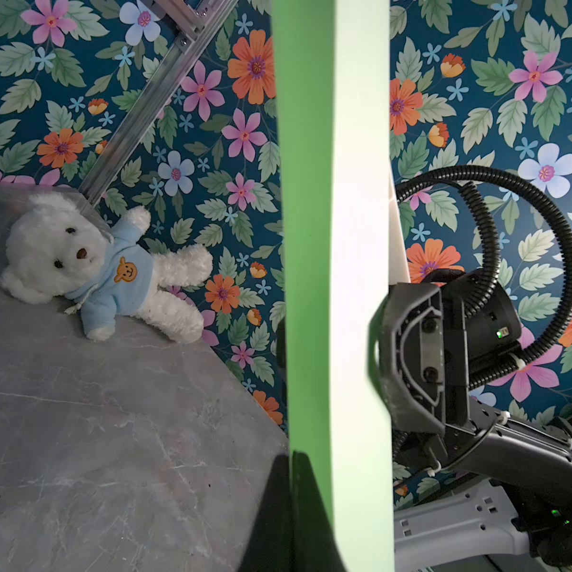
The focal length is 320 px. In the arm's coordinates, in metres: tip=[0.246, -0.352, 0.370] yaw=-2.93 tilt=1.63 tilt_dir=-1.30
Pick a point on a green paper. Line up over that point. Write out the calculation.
Green paper: at (322, 248)
Spot straight below the gripper: (297, 468)
Error right in the picture ≈ -0.039 m, ignoring height (the point only appears right of the landing spot because of the viewpoint)
Error up in the picture ≈ 0.006 m
Picture right, in the arm's axes = (cos(yaw), sin(yaw)) = (cos(-2.93), sin(-2.93)) = (-0.978, -0.210)
Picture up, in the arm's axes = (-sin(yaw), cos(yaw)) = (0.210, -0.978)
Move = error right · picture right + error up · picture up = -0.039 · (-0.978, -0.210) + 0.006 · (0.210, -0.978) = (0.039, 0.002) m
Target = tip + move = (0.246, -0.352) + (0.039, 0.002) = (0.285, -0.350) m
Distance to move = √(0.039² + 0.002²) = 0.039 m
Lined up before the move (within 0.02 m)? 0.039 ≥ 0.02, so no
